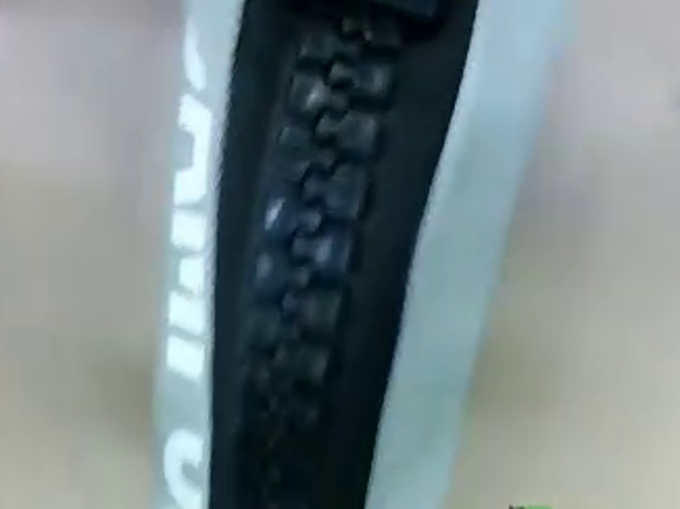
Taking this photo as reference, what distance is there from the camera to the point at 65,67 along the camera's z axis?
0.188 m

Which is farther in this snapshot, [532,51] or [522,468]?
[522,468]

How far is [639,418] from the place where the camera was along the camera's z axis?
21.3 cm

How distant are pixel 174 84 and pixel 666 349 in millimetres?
155

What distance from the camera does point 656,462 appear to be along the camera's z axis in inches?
8.54

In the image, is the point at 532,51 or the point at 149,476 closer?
the point at 532,51

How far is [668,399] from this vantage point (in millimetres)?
211

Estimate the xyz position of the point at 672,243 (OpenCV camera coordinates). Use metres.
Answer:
(0.093, -0.005, 0.199)

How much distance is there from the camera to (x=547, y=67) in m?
0.187

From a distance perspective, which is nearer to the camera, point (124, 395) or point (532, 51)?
point (532, 51)

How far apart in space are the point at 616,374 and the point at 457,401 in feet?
0.159

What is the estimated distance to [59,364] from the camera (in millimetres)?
210

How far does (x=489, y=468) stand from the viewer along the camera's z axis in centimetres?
21.7

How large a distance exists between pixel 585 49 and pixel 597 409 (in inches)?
4.01

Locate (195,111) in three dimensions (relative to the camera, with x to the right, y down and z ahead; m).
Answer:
(-0.035, -0.036, 0.184)

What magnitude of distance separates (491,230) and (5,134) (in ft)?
0.434

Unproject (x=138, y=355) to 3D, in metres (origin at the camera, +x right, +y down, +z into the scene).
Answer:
(-0.057, 0.028, 0.210)

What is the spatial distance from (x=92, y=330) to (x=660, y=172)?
16.4 centimetres

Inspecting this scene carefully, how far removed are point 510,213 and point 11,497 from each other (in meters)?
0.178

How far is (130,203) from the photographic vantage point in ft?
0.649

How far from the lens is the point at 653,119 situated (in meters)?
0.190
